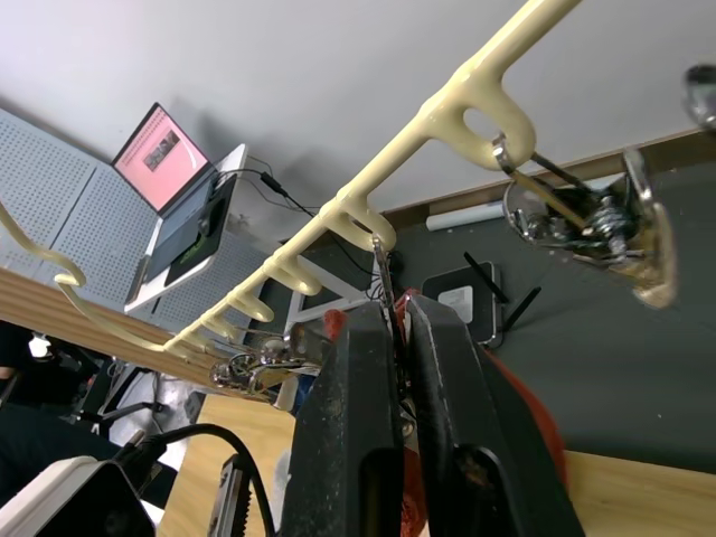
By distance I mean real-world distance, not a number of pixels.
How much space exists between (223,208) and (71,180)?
783mm

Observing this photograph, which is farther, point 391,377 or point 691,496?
point 691,496

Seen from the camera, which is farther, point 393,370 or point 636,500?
point 636,500

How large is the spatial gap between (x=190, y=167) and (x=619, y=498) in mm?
1247

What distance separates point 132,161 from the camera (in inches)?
52.47

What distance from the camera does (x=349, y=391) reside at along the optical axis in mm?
65

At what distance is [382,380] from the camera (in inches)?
2.66

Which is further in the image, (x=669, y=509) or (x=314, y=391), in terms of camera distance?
(x=669, y=509)

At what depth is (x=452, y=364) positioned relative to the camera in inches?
2.75

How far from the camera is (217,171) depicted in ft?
4.001

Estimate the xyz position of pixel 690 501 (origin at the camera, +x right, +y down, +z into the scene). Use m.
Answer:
(0.196, 0.139, 0.256)

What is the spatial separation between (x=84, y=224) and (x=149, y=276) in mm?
426

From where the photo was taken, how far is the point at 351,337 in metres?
0.077

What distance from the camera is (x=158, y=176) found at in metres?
1.319

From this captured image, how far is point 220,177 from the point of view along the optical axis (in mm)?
1186

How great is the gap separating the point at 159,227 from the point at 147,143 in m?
0.270

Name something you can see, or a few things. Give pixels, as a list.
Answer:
- clip (383, 281)

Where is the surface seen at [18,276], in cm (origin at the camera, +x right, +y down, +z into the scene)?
(-36.6, 1.2, 46.6)
